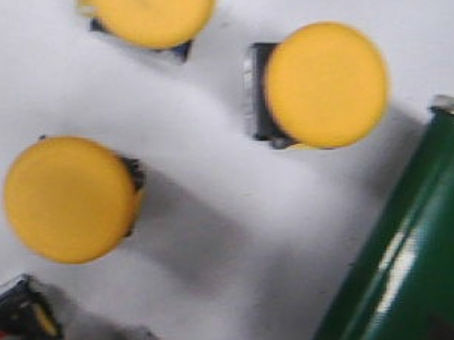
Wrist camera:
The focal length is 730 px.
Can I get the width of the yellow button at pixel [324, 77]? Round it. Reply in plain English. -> The true width of the yellow button at pixel [324, 77] is 4 cm.
